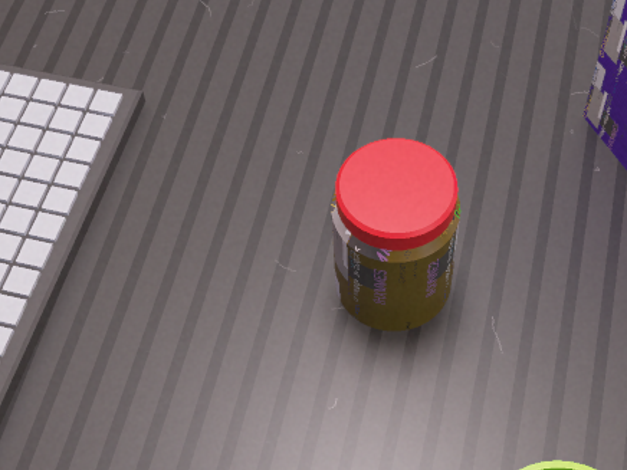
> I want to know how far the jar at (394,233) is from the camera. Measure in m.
About 0.523 m.
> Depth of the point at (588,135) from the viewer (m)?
It's 0.673 m away.
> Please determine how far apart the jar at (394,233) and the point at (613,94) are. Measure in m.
Just about 0.196 m.
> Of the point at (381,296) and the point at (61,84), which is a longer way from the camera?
The point at (61,84) is farther.
